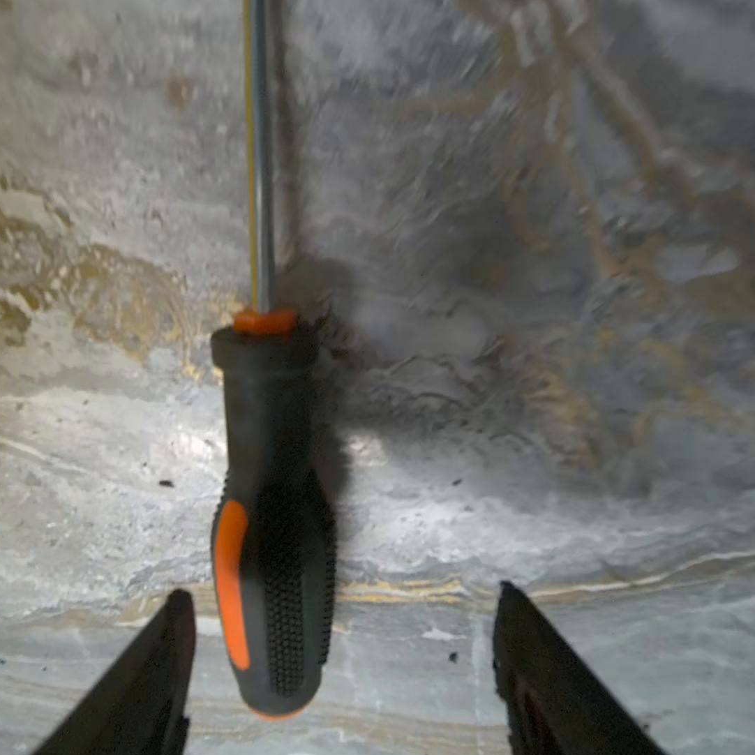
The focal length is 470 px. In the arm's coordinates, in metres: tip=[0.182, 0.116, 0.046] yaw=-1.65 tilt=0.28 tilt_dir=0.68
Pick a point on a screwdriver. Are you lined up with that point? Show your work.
Screwdriver: at (273, 523)
Going straight down, the gripper lands at: (372, 507)
Offset right in the image: about -0.020 m
Offset up in the image: about 0.010 m (as if seen from straight overhead; perspective puts the point's pixel below the landing spot)
Image right, in the arm's axes = (cos(yaw), sin(yaw)) = (cos(-1.65), sin(-1.65)) = (-0.079, -0.997)
Image up, in the arm's axes = (-sin(yaw), cos(yaw)) = (0.997, -0.079)
Move = offset right * image right + offset up * image up = -0.020 * (-0.079, -0.997) + 0.010 * (0.997, -0.079) = (0.012, 0.019) m
Goal = tip + move = (0.182, 0.116) + (0.012, 0.019) = (0.194, 0.135) m
Length of the move = sqrt(0.012^2 + 0.019^2) = 0.022 m
Lined up (within 0.02 m)? 0.022 >= 0.02, so no
